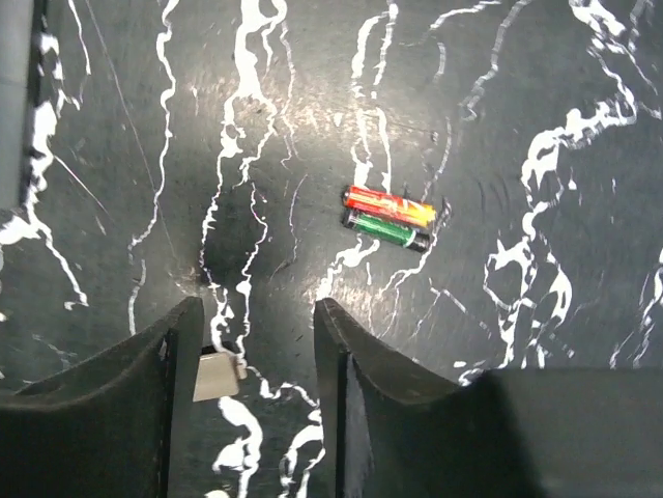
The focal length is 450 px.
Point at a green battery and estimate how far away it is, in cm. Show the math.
Location: (402, 236)
Opposite edges: (343, 215), (429, 245)
Size in pixels = sqrt((429 - 343)**2 + (245 - 215)**2) = 91 px
Physical size ~ 4.7 cm
Distance from the camera = focal length * physical size / size in pixels = 450 * 4.7 / 91 = 23.2 cm
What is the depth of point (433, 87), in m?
0.213
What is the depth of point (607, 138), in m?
0.223
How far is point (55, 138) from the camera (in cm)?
20.7
